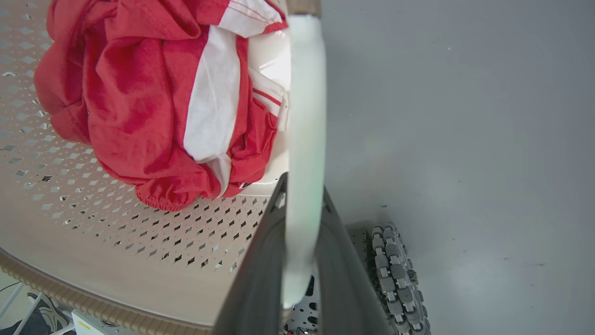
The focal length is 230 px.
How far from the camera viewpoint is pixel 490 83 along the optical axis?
19.3 centimetres

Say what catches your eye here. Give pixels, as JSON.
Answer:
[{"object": "treaded wheel", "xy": [394, 274]}]

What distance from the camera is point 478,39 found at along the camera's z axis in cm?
18.8
